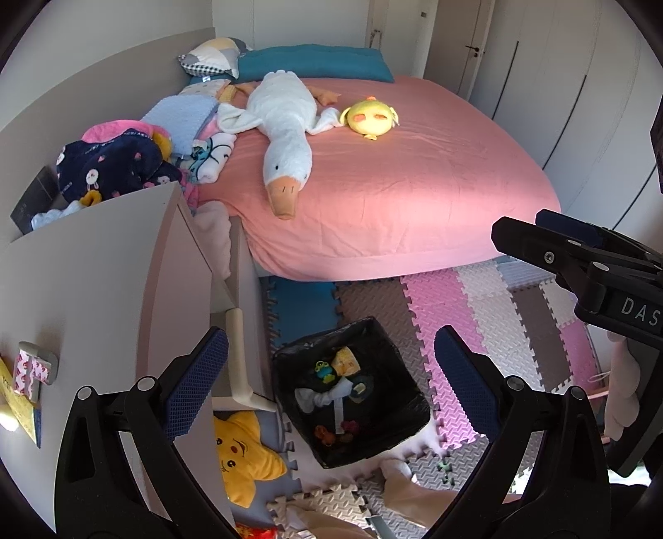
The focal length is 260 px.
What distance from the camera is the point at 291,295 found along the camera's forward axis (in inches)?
39.17

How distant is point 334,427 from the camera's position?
693 millimetres

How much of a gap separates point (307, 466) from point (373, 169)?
0.972 metres

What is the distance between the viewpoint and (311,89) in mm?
1060

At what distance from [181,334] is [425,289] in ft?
3.207

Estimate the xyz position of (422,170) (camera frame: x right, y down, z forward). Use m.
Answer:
(0.297, -0.310, 0.775)

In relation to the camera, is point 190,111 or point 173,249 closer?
point 173,249

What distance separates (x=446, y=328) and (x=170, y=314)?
24.0cm

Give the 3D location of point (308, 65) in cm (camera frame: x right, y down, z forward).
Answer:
(-15.5, -126.9, 127.3)

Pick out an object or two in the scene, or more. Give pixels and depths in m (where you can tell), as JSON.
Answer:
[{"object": "white goose plush", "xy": [286, 137], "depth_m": 0.649}, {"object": "foam floor mat", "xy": [464, 299], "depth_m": 1.016}, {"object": "white cabinet", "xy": [95, 290]}, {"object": "yellow chick plush", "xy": [371, 120], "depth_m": 0.828}, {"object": "yellow wrapper", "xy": [346, 361], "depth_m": 0.797}]

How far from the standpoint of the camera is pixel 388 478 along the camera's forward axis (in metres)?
0.596

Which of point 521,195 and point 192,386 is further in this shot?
point 521,195

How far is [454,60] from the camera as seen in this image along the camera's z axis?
5.935 feet

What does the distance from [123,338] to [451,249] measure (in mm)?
1020

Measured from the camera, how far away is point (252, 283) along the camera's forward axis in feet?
2.451

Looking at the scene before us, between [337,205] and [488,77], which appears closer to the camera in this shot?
[337,205]

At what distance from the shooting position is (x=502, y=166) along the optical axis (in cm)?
87.5

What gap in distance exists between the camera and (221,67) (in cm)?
109.2
